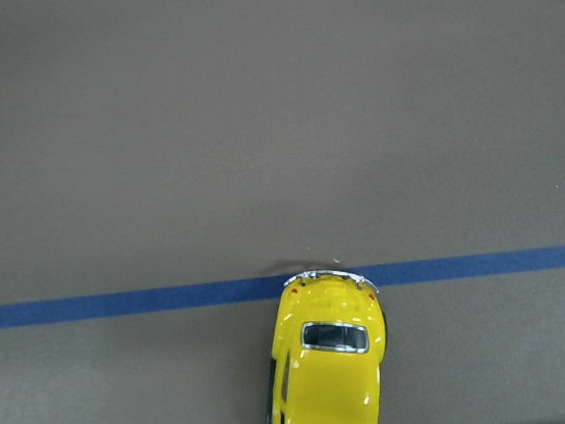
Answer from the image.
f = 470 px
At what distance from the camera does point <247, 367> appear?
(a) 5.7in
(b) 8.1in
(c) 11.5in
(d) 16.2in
(b)
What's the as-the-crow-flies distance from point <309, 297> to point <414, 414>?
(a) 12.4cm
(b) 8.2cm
(b)
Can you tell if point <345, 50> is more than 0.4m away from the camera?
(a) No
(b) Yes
(a)
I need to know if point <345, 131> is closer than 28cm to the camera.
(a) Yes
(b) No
(a)
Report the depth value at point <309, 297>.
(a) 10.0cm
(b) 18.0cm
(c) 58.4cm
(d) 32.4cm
(b)
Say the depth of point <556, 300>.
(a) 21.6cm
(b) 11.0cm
(a)
